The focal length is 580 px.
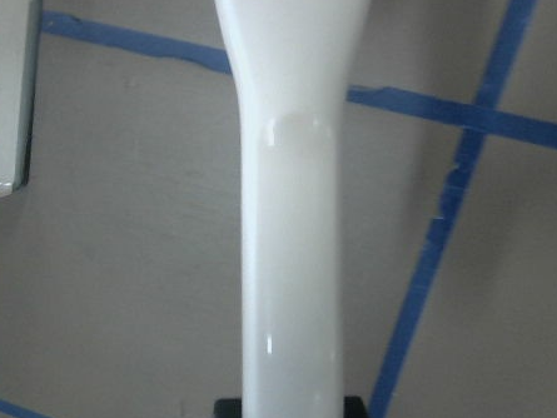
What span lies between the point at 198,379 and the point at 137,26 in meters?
0.186

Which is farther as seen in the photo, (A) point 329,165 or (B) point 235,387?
(B) point 235,387

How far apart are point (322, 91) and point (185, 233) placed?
0.173 metres

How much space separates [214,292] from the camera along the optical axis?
29.6cm

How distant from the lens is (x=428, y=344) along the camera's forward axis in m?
0.279

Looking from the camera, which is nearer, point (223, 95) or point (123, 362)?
point (223, 95)

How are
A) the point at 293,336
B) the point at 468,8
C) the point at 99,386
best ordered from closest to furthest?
the point at 293,336 → the point at 468,8 → the point at 99,386

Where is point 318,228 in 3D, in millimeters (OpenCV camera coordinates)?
(9, 4, 129)

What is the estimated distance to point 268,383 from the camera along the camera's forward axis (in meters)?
0.129

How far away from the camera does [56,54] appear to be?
0.274 meters

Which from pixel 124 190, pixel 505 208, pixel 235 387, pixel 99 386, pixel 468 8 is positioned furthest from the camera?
pixel 99 386

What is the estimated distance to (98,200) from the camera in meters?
0.294

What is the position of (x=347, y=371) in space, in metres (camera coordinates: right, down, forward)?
(0.035, 0.082, 0.293)

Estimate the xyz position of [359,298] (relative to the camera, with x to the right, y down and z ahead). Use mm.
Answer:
(39, 43, 279)

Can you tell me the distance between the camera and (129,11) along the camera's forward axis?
10.22 inches

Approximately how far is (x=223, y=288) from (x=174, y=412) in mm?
87

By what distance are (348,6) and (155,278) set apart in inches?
8.07

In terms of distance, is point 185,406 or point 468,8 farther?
point 185,406

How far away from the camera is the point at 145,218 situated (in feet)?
0.955

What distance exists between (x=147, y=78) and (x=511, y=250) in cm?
18.1

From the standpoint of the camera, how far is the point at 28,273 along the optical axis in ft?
1.044

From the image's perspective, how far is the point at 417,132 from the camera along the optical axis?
0.248 meters

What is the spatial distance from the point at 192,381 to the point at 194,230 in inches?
3.50
